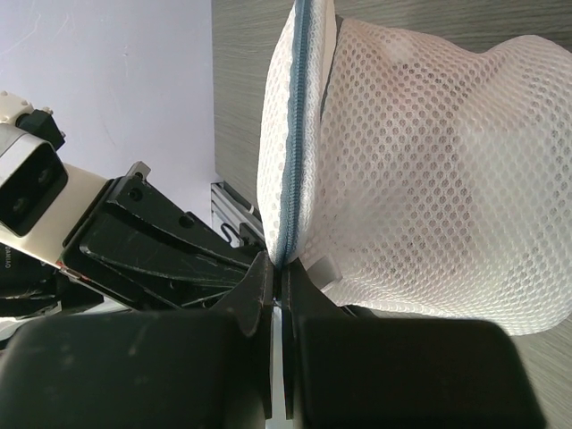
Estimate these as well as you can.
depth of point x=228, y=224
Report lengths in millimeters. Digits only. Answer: 791
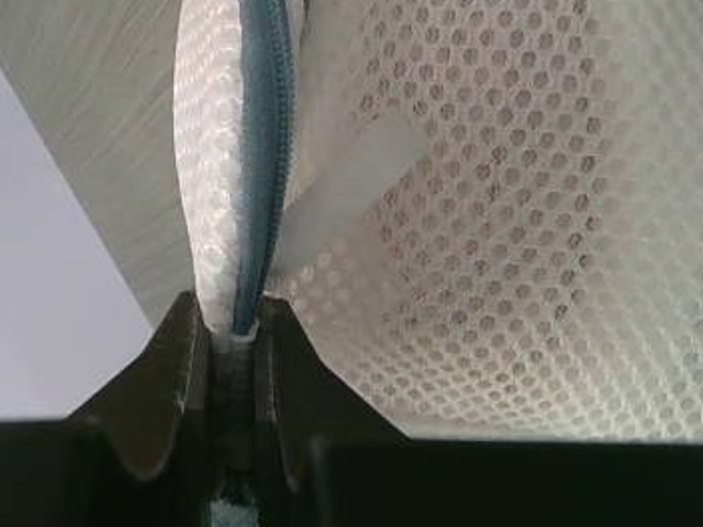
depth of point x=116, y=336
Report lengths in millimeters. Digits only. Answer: 774
